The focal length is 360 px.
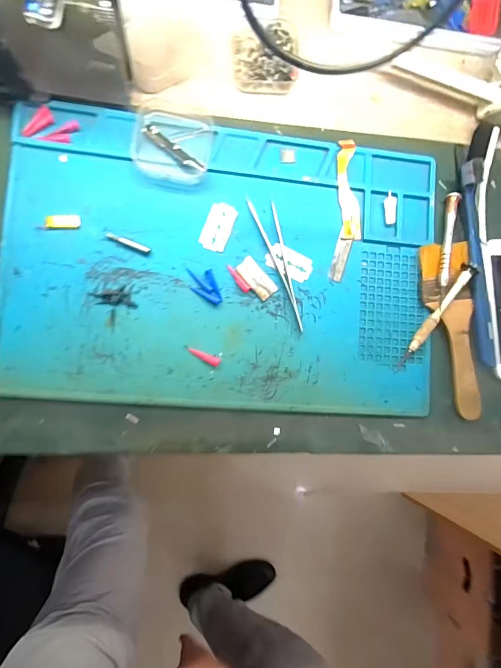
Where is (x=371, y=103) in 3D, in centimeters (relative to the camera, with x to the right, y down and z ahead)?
(11.8, -22.5, 36.3)

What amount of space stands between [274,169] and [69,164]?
177 millimetres

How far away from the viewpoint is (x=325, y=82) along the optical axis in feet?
1.163

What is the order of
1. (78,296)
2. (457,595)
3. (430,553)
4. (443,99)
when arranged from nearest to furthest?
(78,296) → (443,99) → (457,595) → (430,553)

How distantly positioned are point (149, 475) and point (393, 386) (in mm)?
876

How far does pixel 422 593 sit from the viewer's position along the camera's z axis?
1112 millimetres

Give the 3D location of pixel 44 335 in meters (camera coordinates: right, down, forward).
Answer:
(-0.169, 0.002, 0.292)

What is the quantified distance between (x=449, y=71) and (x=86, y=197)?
37.5 centimetres

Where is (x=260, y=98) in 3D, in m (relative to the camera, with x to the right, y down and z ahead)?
(0.009, -0.219, 0.345)

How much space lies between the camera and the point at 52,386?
0.289m

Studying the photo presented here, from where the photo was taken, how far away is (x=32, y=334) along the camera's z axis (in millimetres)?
290

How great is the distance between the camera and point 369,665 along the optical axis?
112.9 cm

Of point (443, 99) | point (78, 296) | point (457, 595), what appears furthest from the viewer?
point (457, 595)

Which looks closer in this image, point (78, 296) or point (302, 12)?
point (78, 296)

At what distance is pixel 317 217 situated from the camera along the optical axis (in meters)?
0.333

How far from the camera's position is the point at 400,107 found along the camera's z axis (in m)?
0.366

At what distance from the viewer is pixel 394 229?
34.0 cm

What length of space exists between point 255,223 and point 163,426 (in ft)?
0.637

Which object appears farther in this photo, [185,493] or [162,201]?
[185,493]

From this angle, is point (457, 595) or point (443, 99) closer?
point (443, 99)

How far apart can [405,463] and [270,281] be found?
111.2cm

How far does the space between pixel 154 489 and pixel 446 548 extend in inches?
33.30

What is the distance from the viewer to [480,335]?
335mm
